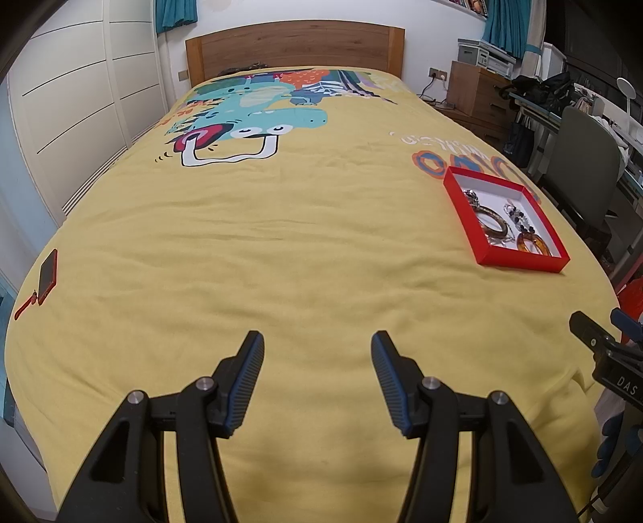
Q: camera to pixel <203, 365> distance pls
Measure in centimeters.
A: It's roughly 21.1 cm from the lens.
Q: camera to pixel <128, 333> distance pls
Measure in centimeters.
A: It's roughly 22.4 cm from the lens.
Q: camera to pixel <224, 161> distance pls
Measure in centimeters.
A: It's roughly 45.2 cm from the lens.
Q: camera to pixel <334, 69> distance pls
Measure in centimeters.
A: It's roughly 109.9 cm from the lens.
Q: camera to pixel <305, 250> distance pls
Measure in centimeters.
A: It's roughly 29.5 cm from the lens.
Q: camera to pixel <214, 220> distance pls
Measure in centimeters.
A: It's roughly 33.6 cm from the lens.
